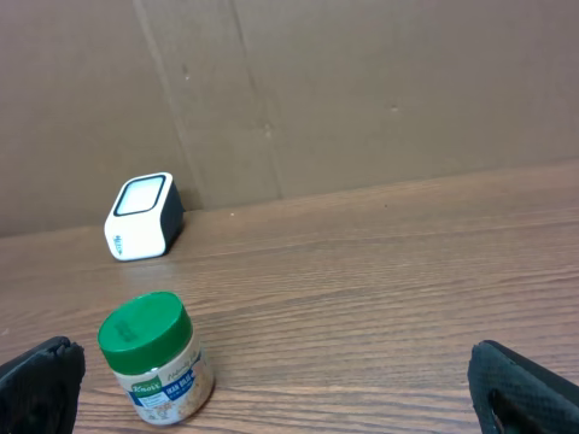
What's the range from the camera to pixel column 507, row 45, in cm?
approx. 50.2 cm

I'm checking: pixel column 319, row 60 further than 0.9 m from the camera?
no

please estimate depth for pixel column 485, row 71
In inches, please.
approx. 20.5 in

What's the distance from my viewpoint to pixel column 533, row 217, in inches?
approx. 17.5 in

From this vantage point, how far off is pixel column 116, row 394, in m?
approx. 0.344 m

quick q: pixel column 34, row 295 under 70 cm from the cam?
yes

